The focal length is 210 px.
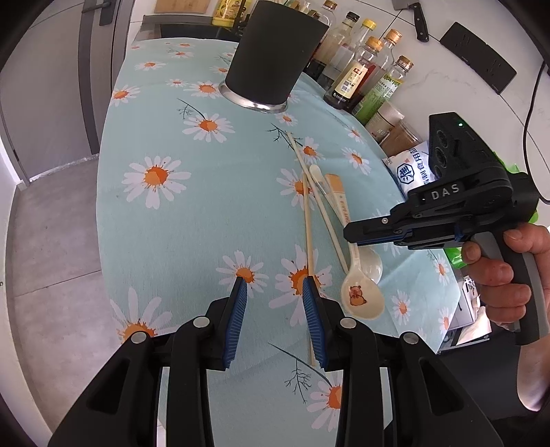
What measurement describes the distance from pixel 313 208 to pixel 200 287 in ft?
0.446

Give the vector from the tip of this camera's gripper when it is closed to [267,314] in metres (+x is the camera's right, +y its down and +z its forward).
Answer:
(-0.006, 0.027, 0.017)

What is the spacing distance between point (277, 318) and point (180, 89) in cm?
32.0

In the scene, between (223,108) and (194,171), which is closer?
(194,171)

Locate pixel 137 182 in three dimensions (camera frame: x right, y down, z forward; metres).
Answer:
(-0.120, -0.041, 0.152)

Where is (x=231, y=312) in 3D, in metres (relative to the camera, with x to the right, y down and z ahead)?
(-0.020, 0.037, 0.089)

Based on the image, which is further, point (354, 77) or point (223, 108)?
point (354, 77)

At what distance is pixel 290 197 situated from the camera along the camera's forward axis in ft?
0.696

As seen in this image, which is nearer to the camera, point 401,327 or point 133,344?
point 133,344

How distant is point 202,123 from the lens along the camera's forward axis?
218mm

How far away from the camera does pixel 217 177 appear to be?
18.8cm

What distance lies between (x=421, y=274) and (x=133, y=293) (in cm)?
33.3

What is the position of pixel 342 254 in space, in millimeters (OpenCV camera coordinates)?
(65, 24, 200)

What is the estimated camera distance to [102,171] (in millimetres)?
140

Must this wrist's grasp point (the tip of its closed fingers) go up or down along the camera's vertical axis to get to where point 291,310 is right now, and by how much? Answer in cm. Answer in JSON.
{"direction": "down", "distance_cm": 2.7}

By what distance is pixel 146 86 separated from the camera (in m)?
0.218

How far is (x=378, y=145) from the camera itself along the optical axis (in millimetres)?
378

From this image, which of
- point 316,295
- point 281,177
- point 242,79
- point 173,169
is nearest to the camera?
point 316,295

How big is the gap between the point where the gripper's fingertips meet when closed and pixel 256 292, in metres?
0.028

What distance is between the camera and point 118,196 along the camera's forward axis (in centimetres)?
13.9

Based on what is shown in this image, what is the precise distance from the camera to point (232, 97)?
263 millimetres

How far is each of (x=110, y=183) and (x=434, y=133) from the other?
0.302 metres

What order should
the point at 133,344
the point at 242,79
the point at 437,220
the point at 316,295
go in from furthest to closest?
the point at 242,79 → the point at 437,220 → the point at 316,295 → the point at 133,344

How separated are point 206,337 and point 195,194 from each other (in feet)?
0.424

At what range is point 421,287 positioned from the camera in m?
0.237

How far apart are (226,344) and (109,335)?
3.77 inches

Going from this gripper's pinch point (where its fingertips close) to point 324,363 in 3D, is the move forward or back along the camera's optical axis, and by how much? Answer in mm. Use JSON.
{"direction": "back", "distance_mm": 64}
